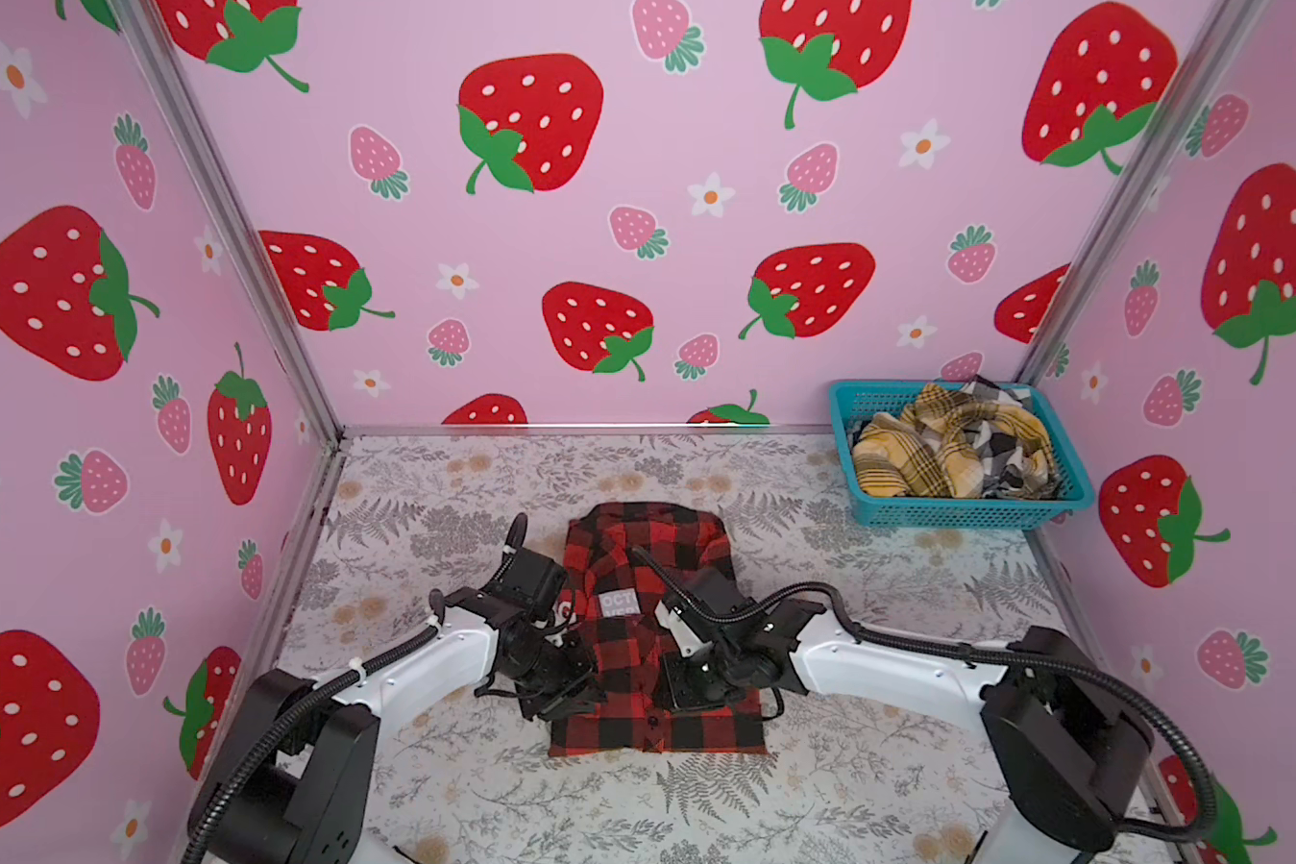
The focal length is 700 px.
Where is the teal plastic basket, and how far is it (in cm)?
(853, 404), 117.7 cm
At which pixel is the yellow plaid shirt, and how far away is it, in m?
(976, 440), 1.079 m
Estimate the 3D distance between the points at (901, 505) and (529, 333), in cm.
63.4
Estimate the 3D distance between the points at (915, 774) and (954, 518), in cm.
39.4
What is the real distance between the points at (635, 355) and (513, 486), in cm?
29.6
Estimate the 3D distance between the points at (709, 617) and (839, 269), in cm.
62.2
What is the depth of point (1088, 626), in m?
1.04
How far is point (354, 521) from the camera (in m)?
1.12
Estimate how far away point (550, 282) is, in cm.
106.0
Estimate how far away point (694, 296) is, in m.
1.07
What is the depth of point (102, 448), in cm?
73.0
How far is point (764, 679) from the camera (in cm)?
64.3
